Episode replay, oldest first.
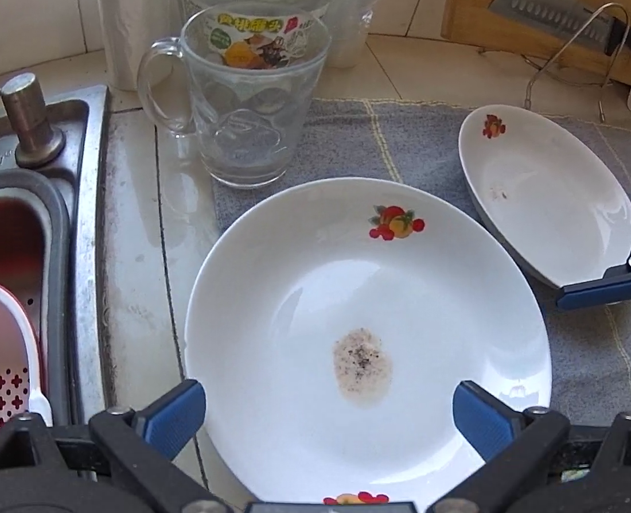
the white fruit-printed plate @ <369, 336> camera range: 21.2 cm
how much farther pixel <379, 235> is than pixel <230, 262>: 3.8 cm
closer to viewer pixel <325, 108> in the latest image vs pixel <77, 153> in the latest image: pixel <77, 153> in the latest image
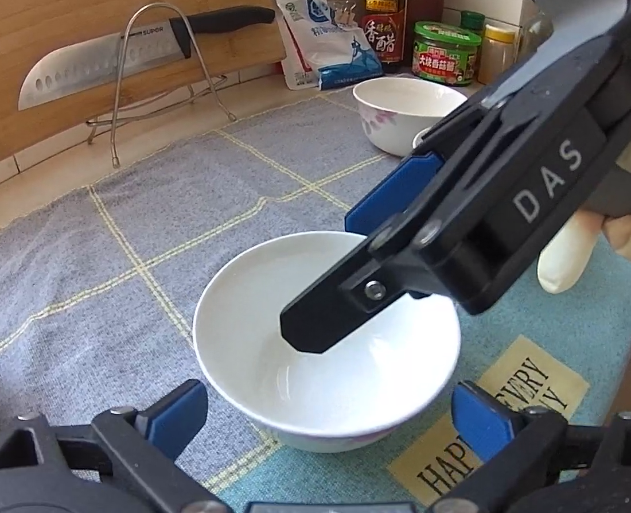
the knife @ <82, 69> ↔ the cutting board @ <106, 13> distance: 6.7 cm
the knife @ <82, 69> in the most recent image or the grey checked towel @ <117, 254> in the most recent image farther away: the knife
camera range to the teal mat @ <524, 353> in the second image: 21.8 cm
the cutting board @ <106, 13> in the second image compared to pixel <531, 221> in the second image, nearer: pixel <531, 221> in the second image
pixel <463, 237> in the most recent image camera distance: 7.9 cm
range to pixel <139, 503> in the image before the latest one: 5.6 cm
